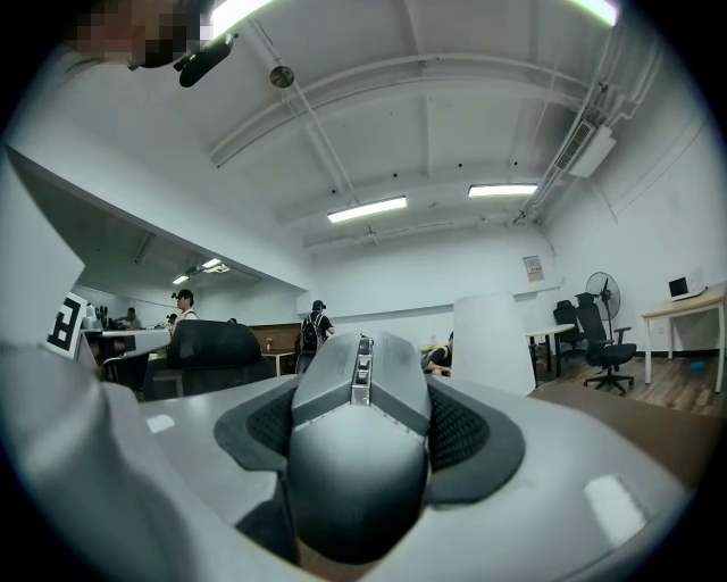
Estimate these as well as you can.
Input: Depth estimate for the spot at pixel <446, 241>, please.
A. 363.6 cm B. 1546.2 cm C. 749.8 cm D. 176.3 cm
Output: A
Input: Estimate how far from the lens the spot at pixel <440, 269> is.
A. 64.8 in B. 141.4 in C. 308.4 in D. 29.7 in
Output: B
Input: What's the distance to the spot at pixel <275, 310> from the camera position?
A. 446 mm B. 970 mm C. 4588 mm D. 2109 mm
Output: C
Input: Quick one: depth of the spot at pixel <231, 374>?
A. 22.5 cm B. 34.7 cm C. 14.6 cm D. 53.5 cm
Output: D
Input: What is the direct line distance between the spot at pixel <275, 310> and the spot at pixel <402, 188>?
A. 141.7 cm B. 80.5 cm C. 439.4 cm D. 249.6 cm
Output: C
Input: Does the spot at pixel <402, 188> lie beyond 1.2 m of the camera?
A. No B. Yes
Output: B
